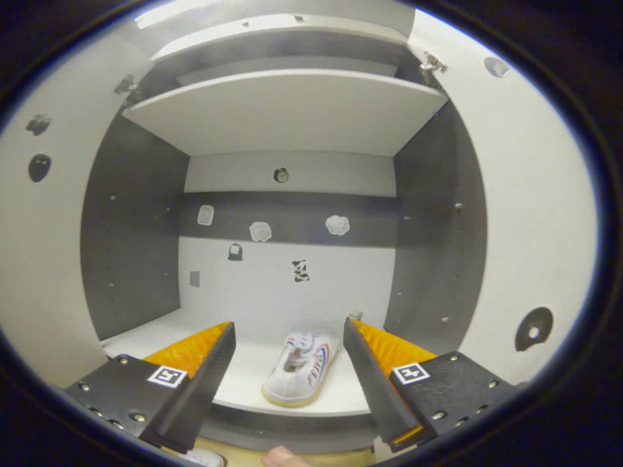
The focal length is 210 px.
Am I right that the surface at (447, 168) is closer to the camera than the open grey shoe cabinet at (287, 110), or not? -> yes
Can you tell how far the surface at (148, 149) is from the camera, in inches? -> approx. 10.9 in
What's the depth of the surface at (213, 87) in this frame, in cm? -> approx. 19.6 cm
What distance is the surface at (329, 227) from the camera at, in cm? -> approx. 42.4 cm
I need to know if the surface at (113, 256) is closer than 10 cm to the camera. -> no
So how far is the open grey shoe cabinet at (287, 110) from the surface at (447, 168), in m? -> approx. 0.257 m
